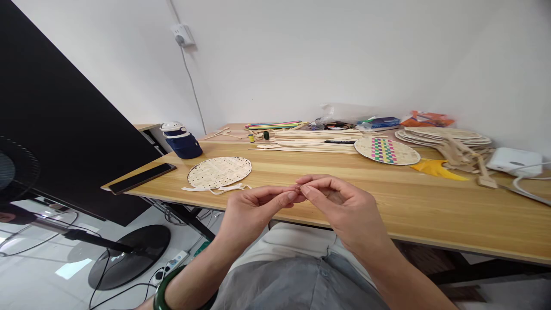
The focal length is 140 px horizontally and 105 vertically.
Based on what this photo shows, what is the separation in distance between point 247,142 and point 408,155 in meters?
0.619

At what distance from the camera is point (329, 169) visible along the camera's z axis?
16.12 inches

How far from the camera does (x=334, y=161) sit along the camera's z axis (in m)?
0.443

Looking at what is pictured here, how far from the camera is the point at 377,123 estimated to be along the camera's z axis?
64.1 cm

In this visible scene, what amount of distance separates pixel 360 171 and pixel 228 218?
38.1cm

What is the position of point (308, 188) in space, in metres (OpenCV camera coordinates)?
(0.045, 0.056, 0.175)

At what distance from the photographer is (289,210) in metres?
0.288

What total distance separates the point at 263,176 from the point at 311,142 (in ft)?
0.937

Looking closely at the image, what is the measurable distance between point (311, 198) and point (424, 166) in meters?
0.454

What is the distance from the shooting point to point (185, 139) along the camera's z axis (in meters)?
0.502

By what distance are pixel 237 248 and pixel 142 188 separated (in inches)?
17.51

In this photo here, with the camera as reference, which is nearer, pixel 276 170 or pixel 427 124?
pixel 276 170

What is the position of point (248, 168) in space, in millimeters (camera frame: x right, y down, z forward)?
(-85, 55, 451)

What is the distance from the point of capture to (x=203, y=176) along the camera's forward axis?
42.4 cm

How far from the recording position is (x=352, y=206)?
0.488 feet

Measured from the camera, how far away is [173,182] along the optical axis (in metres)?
0.417

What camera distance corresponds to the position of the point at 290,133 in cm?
62.1

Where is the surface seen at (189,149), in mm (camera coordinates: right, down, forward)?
(-327, -34, 527)

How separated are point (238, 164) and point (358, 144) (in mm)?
453
